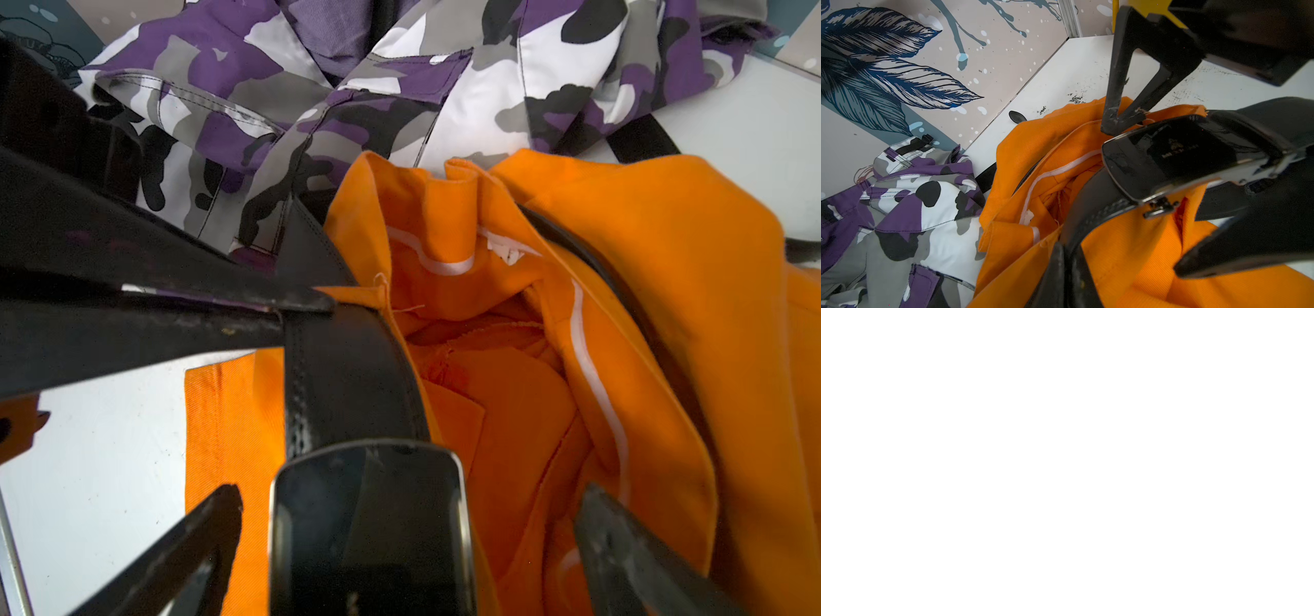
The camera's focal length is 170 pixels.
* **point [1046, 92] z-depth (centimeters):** 49
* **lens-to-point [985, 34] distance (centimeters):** 47
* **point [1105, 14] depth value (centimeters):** 58
